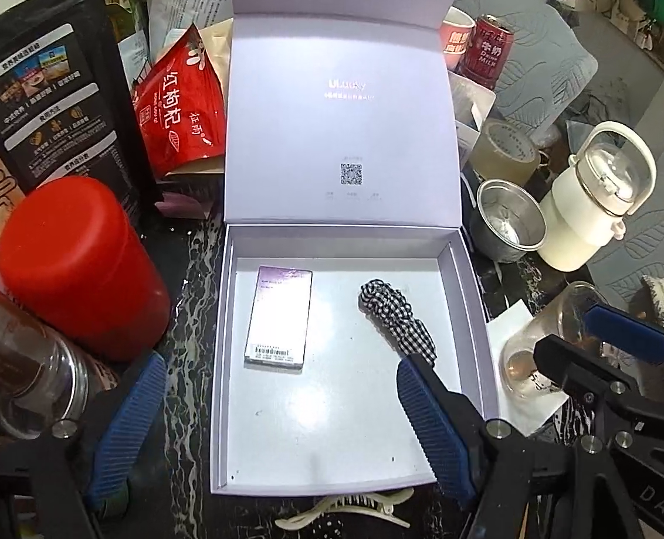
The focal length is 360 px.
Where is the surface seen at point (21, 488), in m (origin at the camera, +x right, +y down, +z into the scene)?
(-0.068, 0.053, 0.047)

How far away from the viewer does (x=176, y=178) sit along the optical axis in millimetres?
318

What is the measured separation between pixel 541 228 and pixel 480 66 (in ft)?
0.827

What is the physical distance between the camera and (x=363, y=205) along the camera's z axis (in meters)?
0.314

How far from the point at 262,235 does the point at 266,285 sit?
0.045m

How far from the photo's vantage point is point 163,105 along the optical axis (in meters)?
0.296

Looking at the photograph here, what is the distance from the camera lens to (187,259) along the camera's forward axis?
1.121 ft

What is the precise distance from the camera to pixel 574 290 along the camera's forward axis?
0.255 m

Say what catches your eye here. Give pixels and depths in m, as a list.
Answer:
- red canister (78, 265): 0.170 m
- open lilac gift box (467, 283): 0.317 m
- small purple carton (279, 316): 0.306 m
- black-and-white checked scrunchie (396, 319): 0.308 m

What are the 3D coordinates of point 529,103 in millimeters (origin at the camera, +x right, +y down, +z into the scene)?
(361, -283, 518)

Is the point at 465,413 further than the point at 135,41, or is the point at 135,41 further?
the point at 135,41

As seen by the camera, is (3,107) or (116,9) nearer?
(3,107)

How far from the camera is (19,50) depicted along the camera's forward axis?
13.8 cm

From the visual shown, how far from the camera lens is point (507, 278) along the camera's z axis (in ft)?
1.252

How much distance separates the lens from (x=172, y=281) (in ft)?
1.075

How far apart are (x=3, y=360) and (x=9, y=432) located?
67 millimetres

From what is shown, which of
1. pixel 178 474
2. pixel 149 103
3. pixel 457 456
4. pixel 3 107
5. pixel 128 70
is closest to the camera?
pixel 457 456

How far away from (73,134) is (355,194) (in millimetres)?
242
